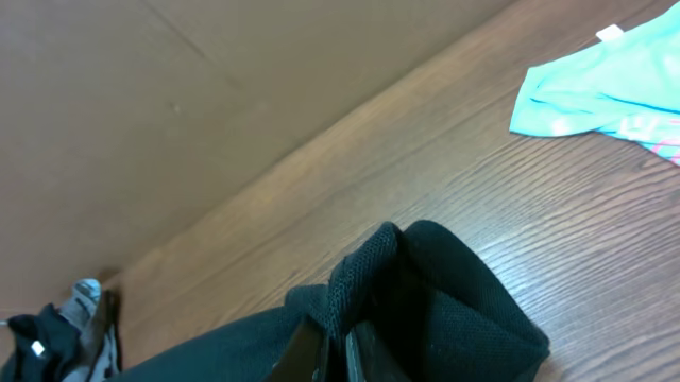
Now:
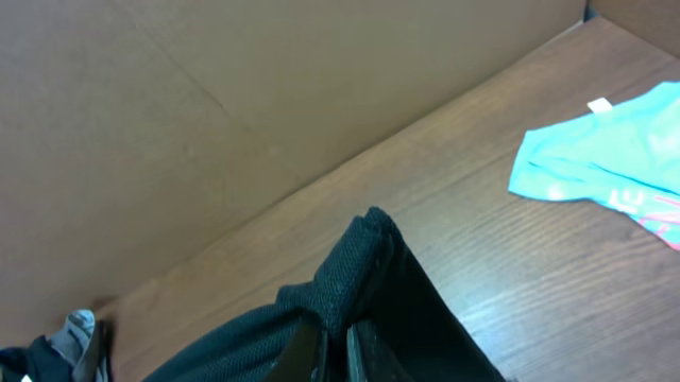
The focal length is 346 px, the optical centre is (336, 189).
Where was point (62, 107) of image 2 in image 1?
[36, 58]
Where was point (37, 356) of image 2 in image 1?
[46, 322]
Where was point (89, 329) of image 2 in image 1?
[96, 298]
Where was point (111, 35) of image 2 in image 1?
out of view
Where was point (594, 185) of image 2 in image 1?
[602, 115]
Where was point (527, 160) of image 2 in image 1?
[529, 97]
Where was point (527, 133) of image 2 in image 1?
[529, 70]
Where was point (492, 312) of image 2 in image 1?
[493, 255]
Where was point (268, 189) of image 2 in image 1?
[262, 150]
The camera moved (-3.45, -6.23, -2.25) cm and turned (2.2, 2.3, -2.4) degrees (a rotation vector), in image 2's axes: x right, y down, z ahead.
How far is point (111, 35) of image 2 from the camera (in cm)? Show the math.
Same point in image 1: out of view, so can't triangulate
Estimated depth ≈ 42.7 cm
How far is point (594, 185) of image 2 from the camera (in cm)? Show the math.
Same point in image 1: (602, 115)
Lens distortion: small
Corrected for the turn = (602, 115) rotated by (-2.2, -2.3, 2.4) degrees = (581, 141)
Shift in y = 141 − 185 = -44 px
Pixels from centre = 141 − 189 = -48 px
Depth = (focal length × move down − pixels from centre × move ahead) / shift = (346 × (-6.23) − (-48) × (-2.25)) / (-44) = (-2155.58 − 108) / (-44) = -2263.58 / (-44) = 51.4 cm
